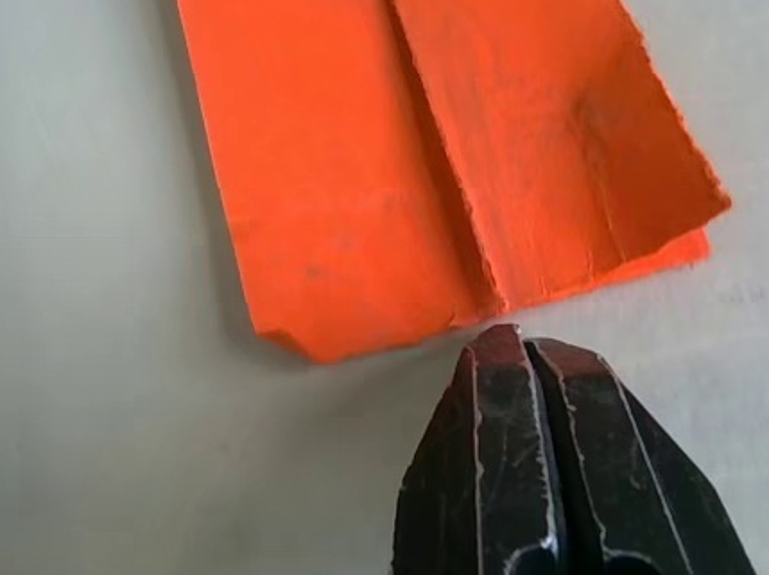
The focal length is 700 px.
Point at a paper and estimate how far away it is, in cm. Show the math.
Pixel: (449, 138)
Opposite edges: (207, 130), (624, 10)
Apparent size = √((624 - 207)² + (130 - 10)²) = 434 px
True size ≈ 7.2 cm
Depth = focal length · true size / apparent size = 700 · 7.2 / 434 = 11.6 cm
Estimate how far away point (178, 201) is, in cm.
11.1
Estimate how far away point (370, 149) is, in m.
0.113
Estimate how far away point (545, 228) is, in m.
0.110
